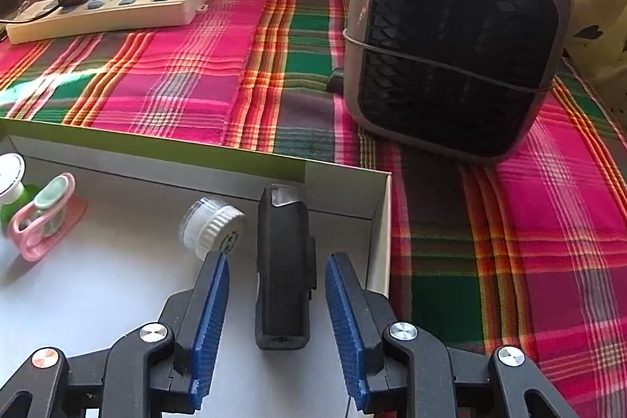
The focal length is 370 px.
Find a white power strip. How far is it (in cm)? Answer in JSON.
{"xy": [110, 7], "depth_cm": 32.7}
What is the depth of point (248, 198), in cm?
18.5
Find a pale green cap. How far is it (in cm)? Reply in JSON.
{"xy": [48, 215], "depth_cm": 15.9}
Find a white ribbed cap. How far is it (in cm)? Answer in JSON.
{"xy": [214, 227], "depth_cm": 14.6}
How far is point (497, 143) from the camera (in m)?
0.17
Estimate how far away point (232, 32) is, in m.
0.32
